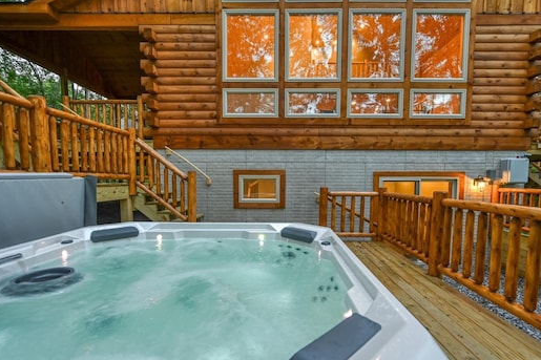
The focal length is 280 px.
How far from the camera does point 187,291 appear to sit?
2044 millimetres

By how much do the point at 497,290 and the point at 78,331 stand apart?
8.99 feet

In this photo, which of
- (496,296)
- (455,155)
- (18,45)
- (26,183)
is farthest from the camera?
(18,45)

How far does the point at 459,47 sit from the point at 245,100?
13.2ft

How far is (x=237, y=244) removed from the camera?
3.08 meters

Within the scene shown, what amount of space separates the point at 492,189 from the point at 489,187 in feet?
0.22

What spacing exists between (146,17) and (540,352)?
6.66m

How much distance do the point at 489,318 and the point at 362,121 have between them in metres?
3.99

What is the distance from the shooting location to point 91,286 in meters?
2.07

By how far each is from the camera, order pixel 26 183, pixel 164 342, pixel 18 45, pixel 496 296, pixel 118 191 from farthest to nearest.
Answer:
pixel 18 45 → pixel 118 191 → pixel 26 183 → pixel 496 296 → pixel 164 342

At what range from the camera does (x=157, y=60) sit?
5374 millimetres

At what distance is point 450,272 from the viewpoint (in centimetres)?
245

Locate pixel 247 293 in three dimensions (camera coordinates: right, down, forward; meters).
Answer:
(-0.17, 0.84, 1.99)

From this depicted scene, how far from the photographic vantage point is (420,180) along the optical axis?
16.9 feet

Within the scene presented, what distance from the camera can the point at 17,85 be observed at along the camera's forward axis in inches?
532

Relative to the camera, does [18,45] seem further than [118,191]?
Yes

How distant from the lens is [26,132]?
2.93 m

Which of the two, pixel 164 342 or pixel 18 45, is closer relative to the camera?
pixel 164 342

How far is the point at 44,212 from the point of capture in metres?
2.62

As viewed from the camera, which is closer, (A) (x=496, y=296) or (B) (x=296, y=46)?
(A) (x=496, y=296)

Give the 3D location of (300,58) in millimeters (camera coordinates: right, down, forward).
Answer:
(577, -2229, 5250)

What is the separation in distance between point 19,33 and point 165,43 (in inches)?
137

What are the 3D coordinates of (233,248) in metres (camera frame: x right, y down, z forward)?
(-0.39, 0.75, 2.99)
